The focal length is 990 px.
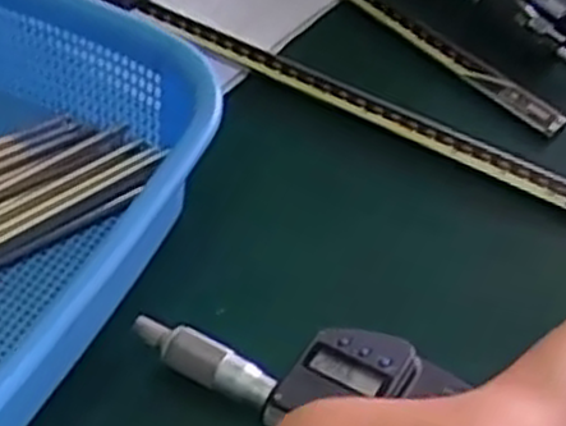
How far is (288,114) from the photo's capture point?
50.8cm

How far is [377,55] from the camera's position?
0.527m

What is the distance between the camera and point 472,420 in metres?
0.257

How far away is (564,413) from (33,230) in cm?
26.4

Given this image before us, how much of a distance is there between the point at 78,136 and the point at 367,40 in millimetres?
164

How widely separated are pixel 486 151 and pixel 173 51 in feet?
0.527

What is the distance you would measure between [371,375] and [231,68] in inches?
7.87

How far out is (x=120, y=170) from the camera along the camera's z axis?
462 millimetres

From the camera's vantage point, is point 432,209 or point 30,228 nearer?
point 30,228

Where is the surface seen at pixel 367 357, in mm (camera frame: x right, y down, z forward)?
(34, 59, 399)

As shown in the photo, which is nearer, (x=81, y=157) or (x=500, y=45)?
(x=81, y=157)

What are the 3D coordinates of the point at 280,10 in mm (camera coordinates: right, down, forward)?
(-1, -115, 572)

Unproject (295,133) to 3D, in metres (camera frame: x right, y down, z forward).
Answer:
(0.007, -0.040, 0.507)

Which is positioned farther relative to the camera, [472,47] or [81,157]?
[472,47]

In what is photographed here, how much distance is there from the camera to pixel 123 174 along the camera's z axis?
0.460 m

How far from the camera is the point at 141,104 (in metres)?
0.463

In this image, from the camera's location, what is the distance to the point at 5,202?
0.453 metres

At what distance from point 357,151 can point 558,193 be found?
100 millimetres

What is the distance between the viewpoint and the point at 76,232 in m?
0.452

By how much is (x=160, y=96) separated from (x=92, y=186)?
5.2 cm

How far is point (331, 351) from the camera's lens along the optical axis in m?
0.400
